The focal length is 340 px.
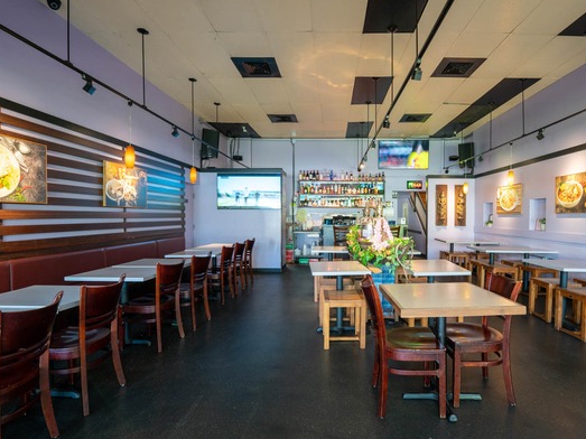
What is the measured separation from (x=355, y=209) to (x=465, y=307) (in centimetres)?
812

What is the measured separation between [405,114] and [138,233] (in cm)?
628

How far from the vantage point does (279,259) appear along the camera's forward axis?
8914mm

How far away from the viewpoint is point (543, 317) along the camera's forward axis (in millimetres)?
4618

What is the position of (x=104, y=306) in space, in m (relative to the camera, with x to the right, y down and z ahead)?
(-1.45, 0.68, 2.83)

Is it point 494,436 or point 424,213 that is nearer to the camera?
point 494,436

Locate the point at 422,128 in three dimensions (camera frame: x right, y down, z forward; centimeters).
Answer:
(363, -252, 893)

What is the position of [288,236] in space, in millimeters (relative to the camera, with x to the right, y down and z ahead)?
(-63, 531, 10346)

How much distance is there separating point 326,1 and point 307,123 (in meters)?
5.04

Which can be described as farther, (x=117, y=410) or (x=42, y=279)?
(x=42, y=279)

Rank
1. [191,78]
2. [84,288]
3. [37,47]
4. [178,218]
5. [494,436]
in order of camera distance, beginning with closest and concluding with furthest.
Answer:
[494,436] < [84,288] < [37,47] < [191,78] < [178,218]

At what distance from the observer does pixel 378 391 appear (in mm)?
2845

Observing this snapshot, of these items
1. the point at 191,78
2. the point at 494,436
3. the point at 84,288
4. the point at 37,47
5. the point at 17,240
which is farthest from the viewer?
the point at 191,78

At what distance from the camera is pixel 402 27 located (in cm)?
429

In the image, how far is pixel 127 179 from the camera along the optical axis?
612 centimetres

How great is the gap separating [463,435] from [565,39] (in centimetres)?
534

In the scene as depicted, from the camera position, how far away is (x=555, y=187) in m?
5.91

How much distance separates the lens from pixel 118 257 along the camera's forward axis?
218 inches

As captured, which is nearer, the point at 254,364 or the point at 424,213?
the point at 254,364

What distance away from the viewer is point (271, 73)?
5.91 metres

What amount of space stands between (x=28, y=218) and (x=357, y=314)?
13.0 feet

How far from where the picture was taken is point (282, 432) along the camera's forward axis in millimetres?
2379

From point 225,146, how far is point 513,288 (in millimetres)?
9235
